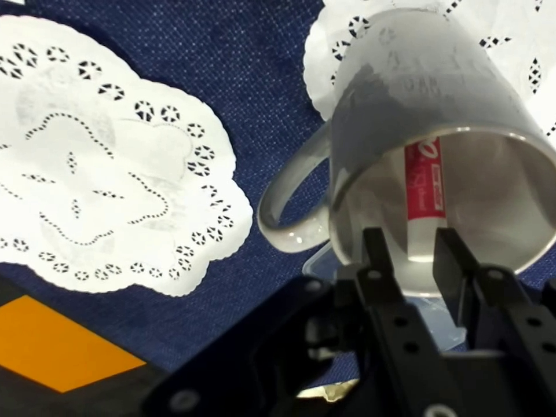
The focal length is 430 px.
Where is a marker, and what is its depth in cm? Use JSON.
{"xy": [424, 179], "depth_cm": 17.3}
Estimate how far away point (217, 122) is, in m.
0.258
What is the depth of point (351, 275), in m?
0.133
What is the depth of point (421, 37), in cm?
18.1
